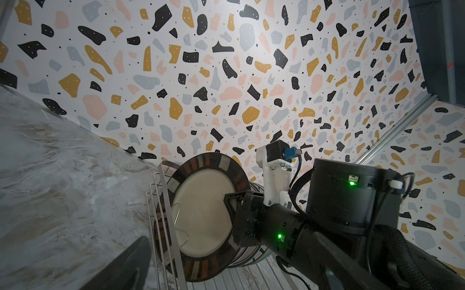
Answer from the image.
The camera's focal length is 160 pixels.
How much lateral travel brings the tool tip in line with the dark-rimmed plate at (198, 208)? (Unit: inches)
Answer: left: 2.4 in
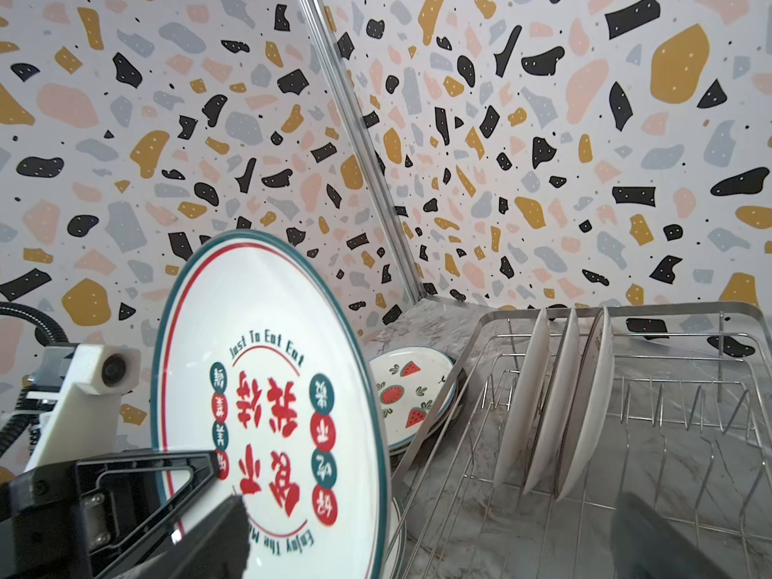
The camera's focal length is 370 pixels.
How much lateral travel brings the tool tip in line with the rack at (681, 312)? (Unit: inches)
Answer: right: 11.1 in
